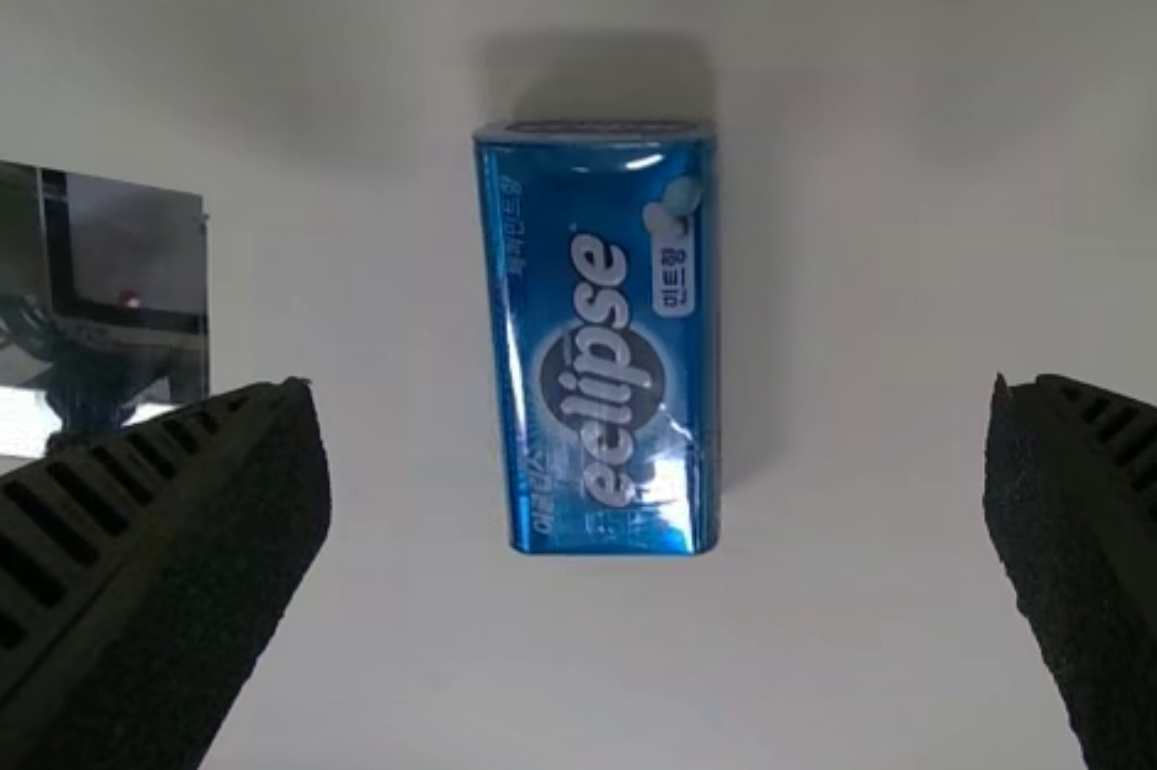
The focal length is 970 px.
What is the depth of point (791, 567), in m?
0.205
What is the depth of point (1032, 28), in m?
0.169
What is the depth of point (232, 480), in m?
0.093
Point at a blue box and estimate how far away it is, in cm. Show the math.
Location: (601, 207)
Endpoints: (492, 339), (714, 337)
Size in pixels = √((714 - 492)² + (339 - 337)²) = 222 px
Actual size ≈ 3.7 cm
Depth = focal length · actual size / size in pixels = 970 · 3.7 / 222 = 16.2 cm
